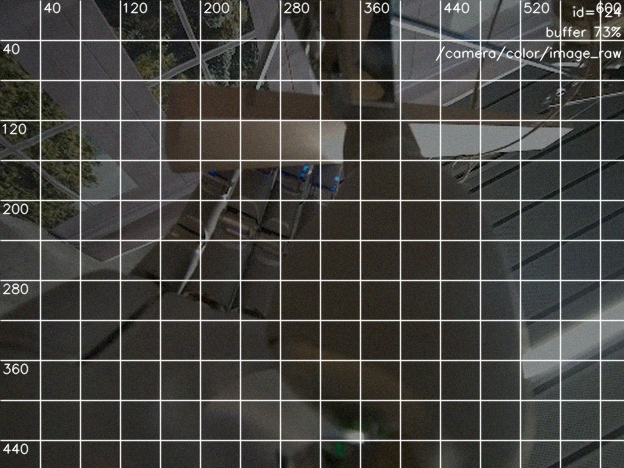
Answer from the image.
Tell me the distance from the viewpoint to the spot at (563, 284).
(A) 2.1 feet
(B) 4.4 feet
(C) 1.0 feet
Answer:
(B)
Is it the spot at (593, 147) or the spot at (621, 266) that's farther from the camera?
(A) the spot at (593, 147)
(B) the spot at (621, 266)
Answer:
(A)
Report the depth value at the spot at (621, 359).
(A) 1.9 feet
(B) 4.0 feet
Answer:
(B)
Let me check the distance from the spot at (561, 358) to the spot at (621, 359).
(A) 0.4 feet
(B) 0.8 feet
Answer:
(B)
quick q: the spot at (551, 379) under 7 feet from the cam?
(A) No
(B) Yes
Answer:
(B)
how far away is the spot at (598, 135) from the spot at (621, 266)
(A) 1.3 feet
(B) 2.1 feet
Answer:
(B)
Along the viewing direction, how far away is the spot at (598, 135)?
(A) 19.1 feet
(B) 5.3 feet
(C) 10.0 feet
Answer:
(B)
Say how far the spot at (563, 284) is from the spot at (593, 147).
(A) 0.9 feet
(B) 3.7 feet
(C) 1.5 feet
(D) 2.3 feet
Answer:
(D)
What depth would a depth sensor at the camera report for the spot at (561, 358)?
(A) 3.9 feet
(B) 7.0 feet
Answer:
(A)
